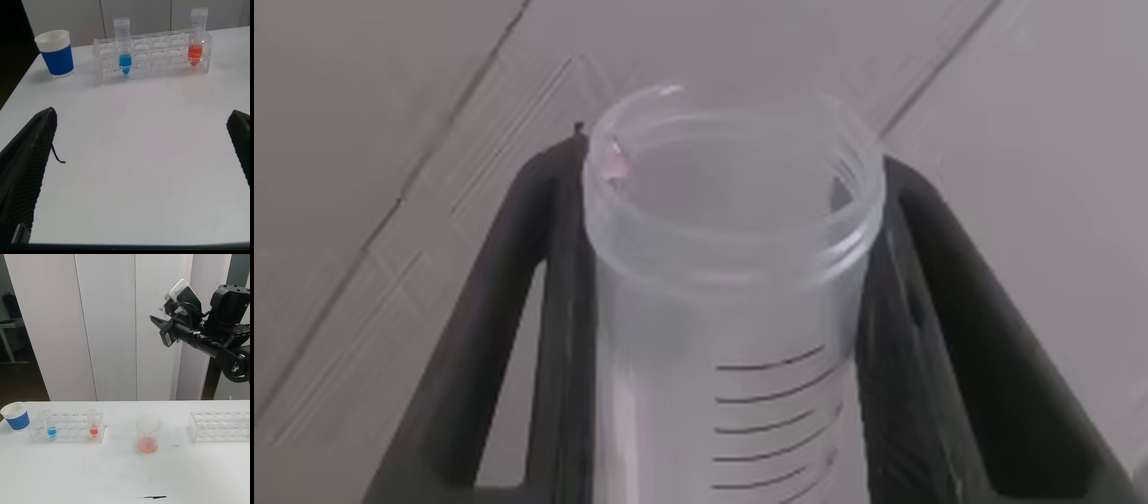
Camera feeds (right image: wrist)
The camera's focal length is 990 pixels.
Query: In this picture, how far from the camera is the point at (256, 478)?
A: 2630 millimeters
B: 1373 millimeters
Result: B
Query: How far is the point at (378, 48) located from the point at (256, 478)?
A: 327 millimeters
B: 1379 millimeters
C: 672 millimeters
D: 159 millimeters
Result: C
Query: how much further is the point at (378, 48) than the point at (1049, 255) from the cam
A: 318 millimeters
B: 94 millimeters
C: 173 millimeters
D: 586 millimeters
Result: A
